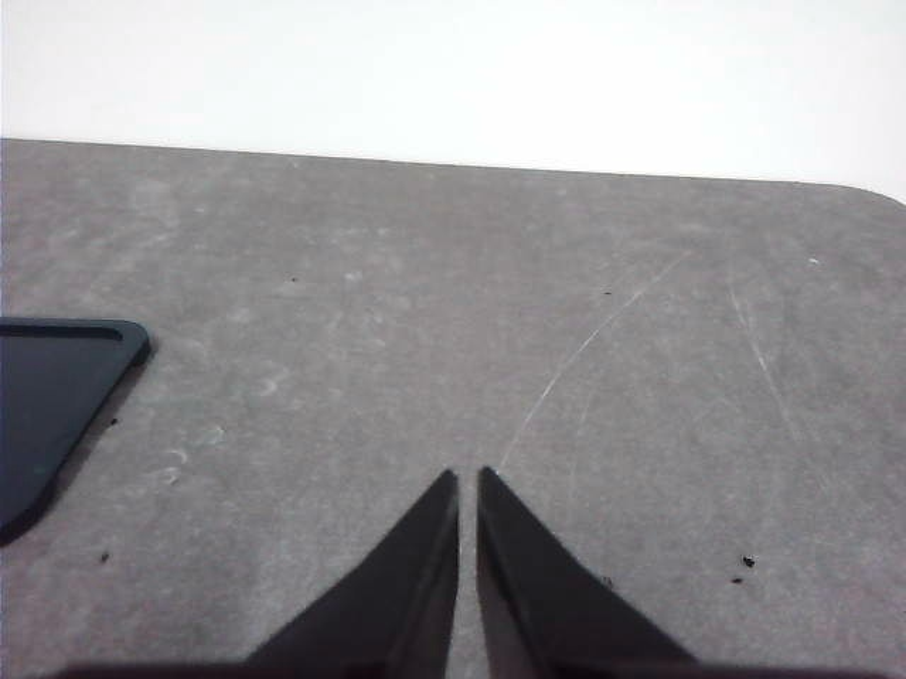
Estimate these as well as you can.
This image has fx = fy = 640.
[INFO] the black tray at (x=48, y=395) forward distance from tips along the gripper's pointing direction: 7.3in
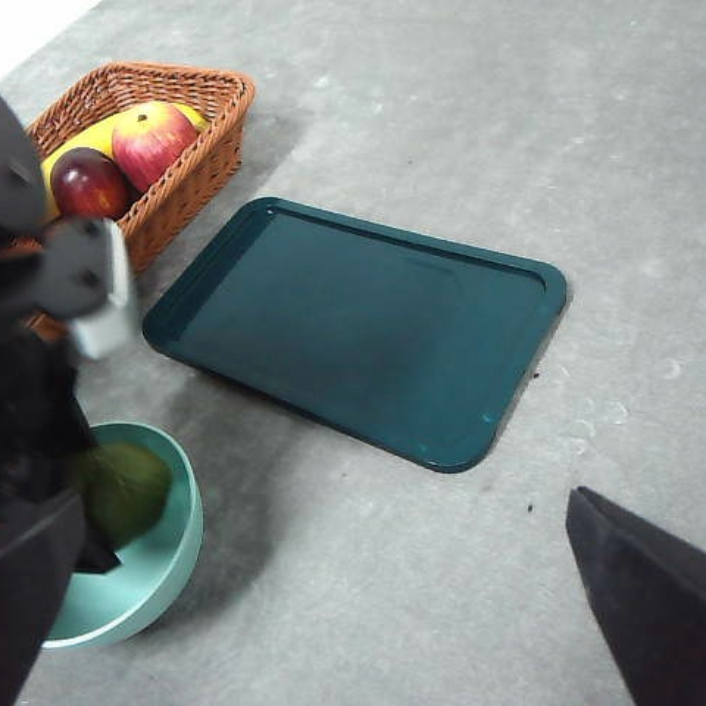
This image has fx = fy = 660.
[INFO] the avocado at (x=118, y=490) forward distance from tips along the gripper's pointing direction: 7.0in
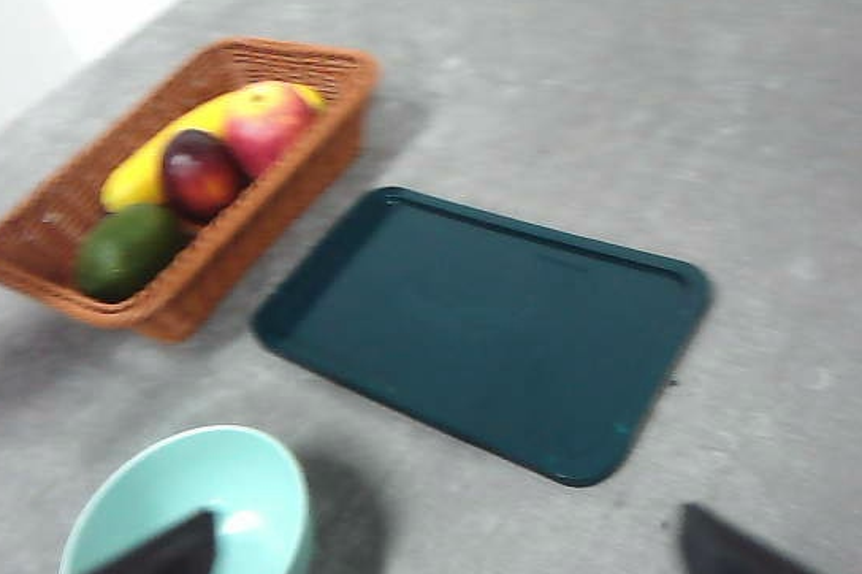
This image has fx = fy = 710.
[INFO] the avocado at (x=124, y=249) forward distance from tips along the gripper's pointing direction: 14.7in
